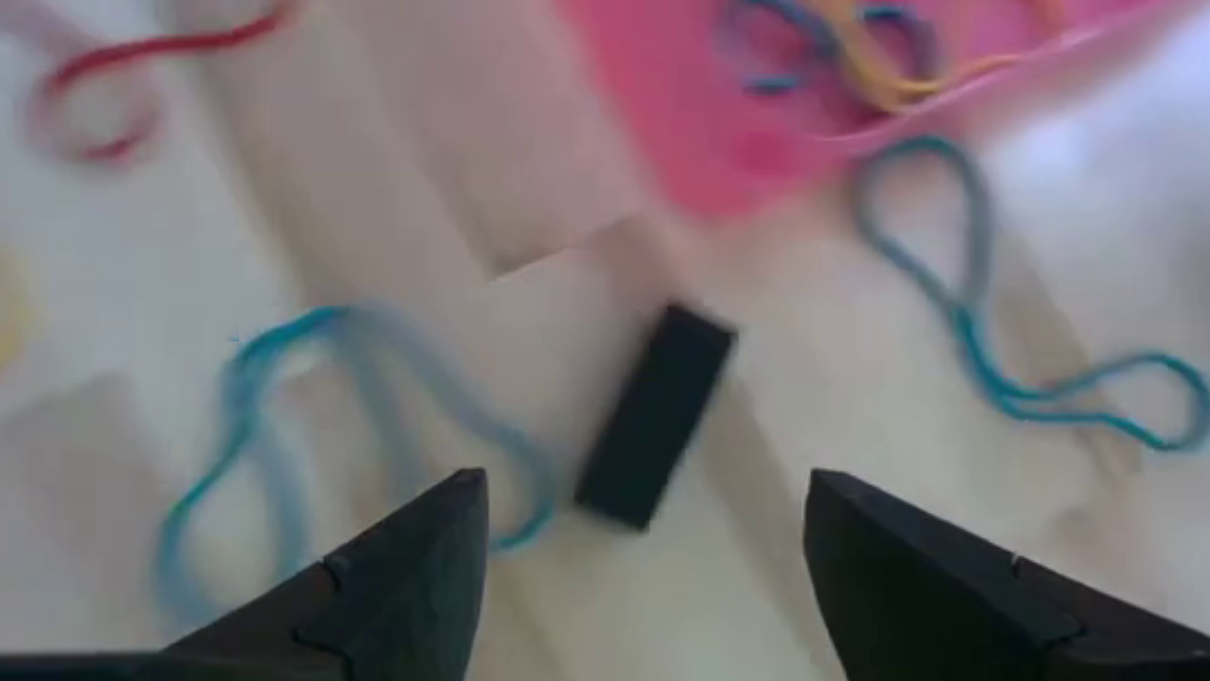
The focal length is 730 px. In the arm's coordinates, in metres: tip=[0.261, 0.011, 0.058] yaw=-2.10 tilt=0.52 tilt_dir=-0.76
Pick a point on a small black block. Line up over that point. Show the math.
Small black block: pixel (652, 414)
Going straight down, the gripper lands at: (604, 503)
Offset right in the image ≈ 0.011 m
Offset up in the image ≈ 0.021 m
Image right, in the arm's axes = (cos(yaw), sin(yaw)) = (cos(-2.10), sin(-2.10)) = (-0.505, -0.863)
Image up, in the arm's axes = (-sin(yaw), cos(yaw)) = (0.863, -0.505)
Move = offset right × image right + offset up × image up = 0.011 × (-0.505, -0.863) + 0.021 × (0.863, -0.505) = (0.013, -0.020) m
Target = tip + move = (0.261, 0.011) + (0.013, -0.020) = (0.274, -0.009) m
Distance to move = √(0.013² + (-0.020)²) = 0.024 m
Lined up before the move (within 0.02 m)? 0.024 ≥ 0.02, so no
